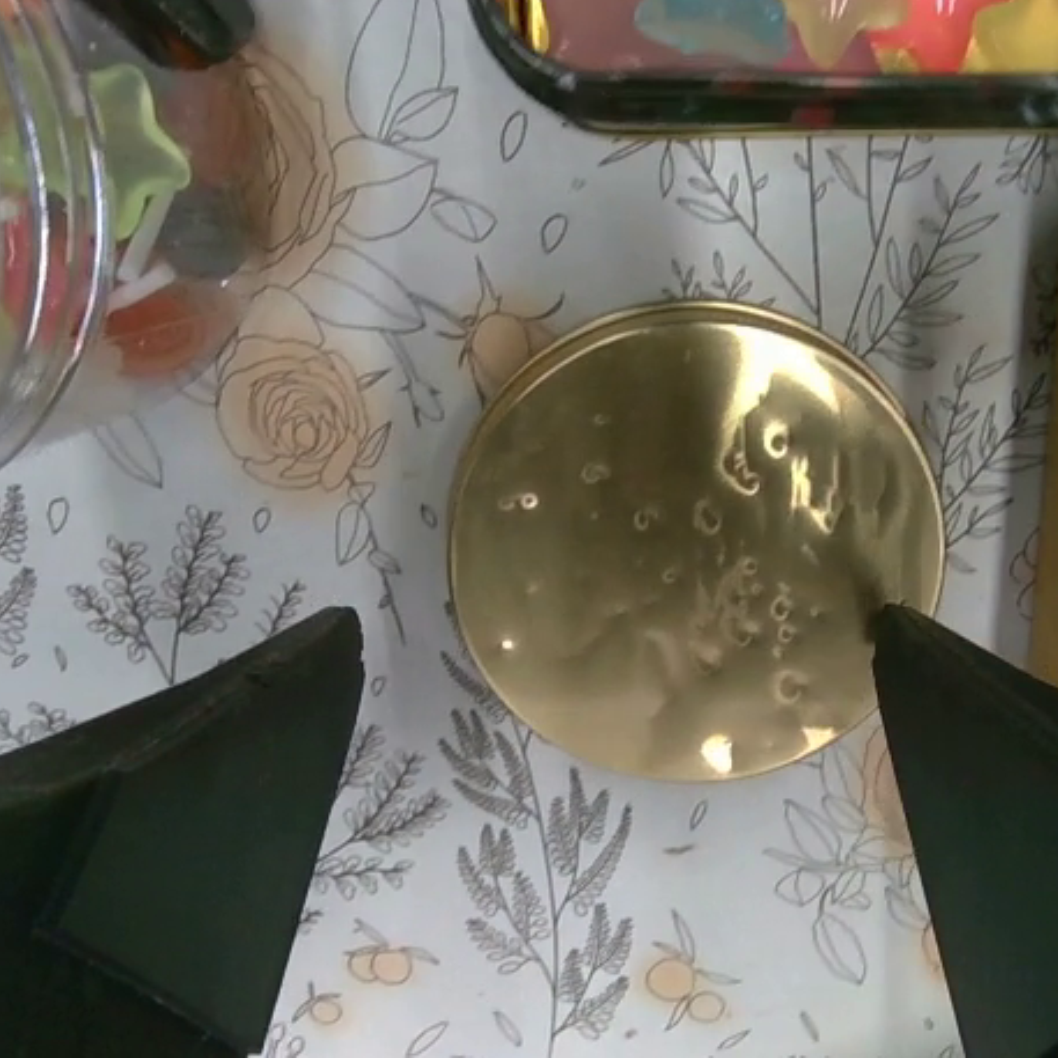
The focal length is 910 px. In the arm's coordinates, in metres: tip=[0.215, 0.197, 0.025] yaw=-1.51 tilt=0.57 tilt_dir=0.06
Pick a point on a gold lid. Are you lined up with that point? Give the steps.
Gold lid: pixel (695, 501)
Spot straight below the gripper: (617, 622)
Error right in the image: about 0.012 m
Error up in the image: about 0.021 m
Image right, in the arm's axes = (cos(yaw), sin(yaw)) = (cos(-1.51), sin(-1.51)) = (0.061, -0.998)
Image up, in the arm's axes = (-sin(yaw), cos(yaw)) = (0.998, 0.061)
Move = error right * image right + error up * image up = 0.012 * (0.061, -0.998) + 0.021 * (0.998, 0.061) = (0.022, -0.011) m
Target = tip + move = (0.215, 0.197) + (0.022, -0.011) = (0.237, 0.186) m
Length of the move = sqrt(0.022^2 + (-0.011)^2) = 0.025 m
Lined up (within 0.02 m)? 0.025 >= 0.02, so no
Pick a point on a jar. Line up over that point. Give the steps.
Jar: pixel (77, 137)
Spot straight below the gripper: (617, 622)
Error right in the image: about -0.056 m
Error up in the image: about 0.072 m
Image right, in the arm's axes = (cos(yaw), sin(yaw)) = (cos(-1.51), sin(-1.51)) = (0.061, -0.998)
Image up, in the arm's axes = (-sin(yaw), cos(yaw)) = (0.998, 0.061)
Move = error right * image right + error up * image up = -0.056 * (0.061, -0.998) + 0.072 * (0.998, 0.061) = (0.068, 0.060) m
Target = tip + move = (0.215, 0.197) + (0.068, 0.060) = (0.283, 0.257) m
Length of the move = sqrt(0.068^2 + 0.060^2) = 0.091 m
Lined up to begin with (within 0.02 m)? 0.091 >= 0.02, so no
